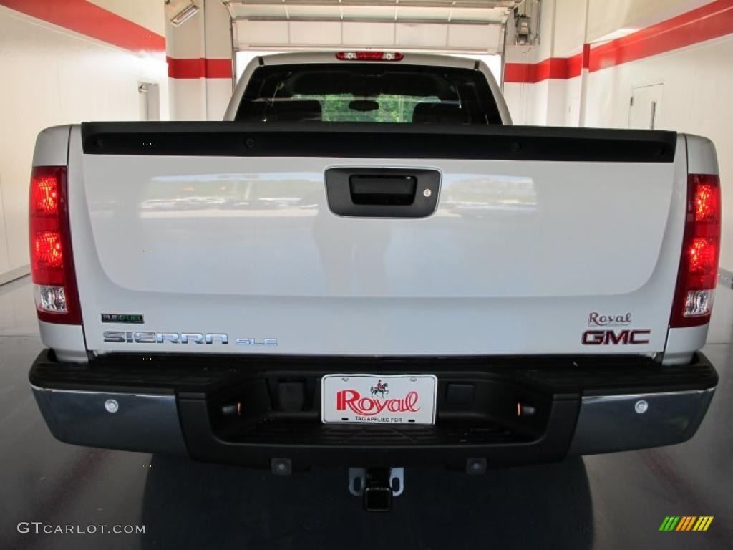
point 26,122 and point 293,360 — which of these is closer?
point 293,360

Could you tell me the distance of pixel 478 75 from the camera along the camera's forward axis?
11.5 feet

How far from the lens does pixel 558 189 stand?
5.45ft

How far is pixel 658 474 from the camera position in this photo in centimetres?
271

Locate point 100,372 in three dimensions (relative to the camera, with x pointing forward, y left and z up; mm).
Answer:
(1723, 711, -261)

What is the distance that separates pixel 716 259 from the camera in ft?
5.81

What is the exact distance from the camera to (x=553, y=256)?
66.5 inches

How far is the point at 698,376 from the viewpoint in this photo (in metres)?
1.76

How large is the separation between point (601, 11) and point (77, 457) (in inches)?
425

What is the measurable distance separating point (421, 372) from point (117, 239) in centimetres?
87

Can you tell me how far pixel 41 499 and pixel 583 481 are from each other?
2.12 m

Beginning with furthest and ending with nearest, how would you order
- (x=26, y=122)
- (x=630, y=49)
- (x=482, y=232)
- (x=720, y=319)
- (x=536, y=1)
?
(x=536, y=1)
(x=630, y=49)
(x=26, y=122)
(x=720, y=319)
(x=482, y=232)

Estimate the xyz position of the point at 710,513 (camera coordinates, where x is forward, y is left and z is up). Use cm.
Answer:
(240, -128, -89)

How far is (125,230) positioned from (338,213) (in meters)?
0.55

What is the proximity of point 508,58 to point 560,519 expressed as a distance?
15.1 m

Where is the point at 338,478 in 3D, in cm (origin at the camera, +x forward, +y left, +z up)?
(261, 11, -82)

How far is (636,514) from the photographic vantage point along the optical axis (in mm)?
2387

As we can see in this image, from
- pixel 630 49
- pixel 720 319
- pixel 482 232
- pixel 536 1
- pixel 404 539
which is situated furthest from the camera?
pixel 536 1

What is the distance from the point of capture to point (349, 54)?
3.36 m

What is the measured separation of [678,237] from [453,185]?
24.5 inches

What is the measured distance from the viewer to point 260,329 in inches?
67.9

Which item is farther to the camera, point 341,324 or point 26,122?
point 26,122

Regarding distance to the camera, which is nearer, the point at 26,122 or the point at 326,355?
the point at 326,355
